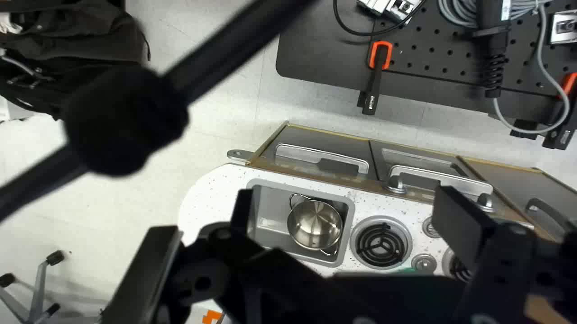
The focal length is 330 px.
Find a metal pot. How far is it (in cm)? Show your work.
Location: (313, 222)
Edges: (288, 216), (341, 233)
Span in the image = sqrt((341 - 288)**2 + (233 - 216)**2) = 56 px
Real span ~ 13.5 cm
Distance from the camera = focal length * real span / span in the image = 330 * 13.5 / 56 = 79.6 cm
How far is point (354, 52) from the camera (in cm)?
67.7
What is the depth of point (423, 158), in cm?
104.7
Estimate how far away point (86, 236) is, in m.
1.70
